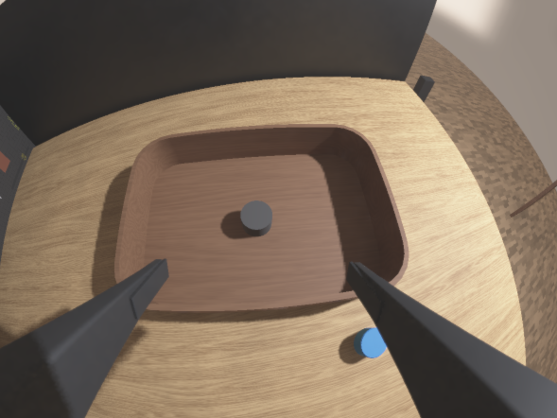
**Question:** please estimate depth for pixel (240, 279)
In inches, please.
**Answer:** 10.3

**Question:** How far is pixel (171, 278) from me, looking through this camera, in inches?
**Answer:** 10.0

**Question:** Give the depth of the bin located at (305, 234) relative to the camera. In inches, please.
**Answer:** 11.5

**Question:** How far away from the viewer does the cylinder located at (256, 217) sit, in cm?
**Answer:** 27.0

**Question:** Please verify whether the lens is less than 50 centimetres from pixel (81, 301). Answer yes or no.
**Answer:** yes

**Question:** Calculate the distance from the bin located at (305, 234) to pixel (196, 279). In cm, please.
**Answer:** 14.6

